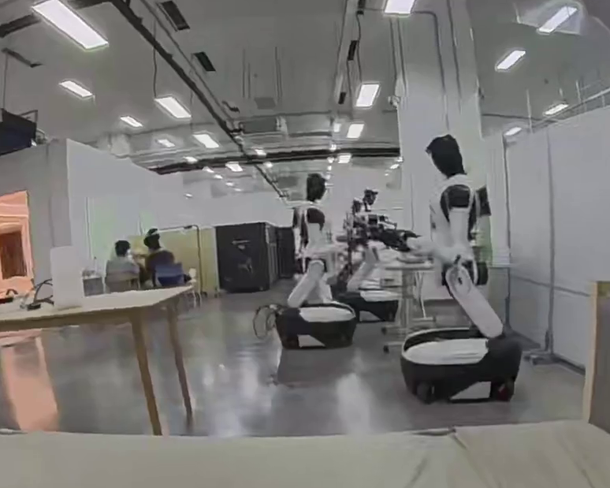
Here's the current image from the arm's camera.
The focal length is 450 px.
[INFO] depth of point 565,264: 2.90m
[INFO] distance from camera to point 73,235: 6.72m
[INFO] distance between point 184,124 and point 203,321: 4.45m
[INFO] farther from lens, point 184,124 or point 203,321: point 184,124
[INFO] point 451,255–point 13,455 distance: 2.18m
